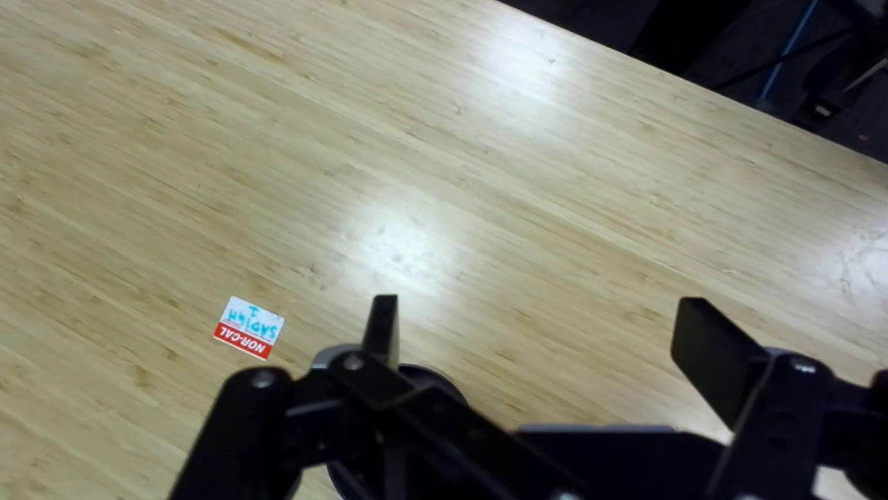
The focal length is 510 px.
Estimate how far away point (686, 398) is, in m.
0.38
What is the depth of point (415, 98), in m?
0.43
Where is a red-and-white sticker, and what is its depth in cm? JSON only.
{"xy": [248, 328], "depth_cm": 41.9}
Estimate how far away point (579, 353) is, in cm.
39.5
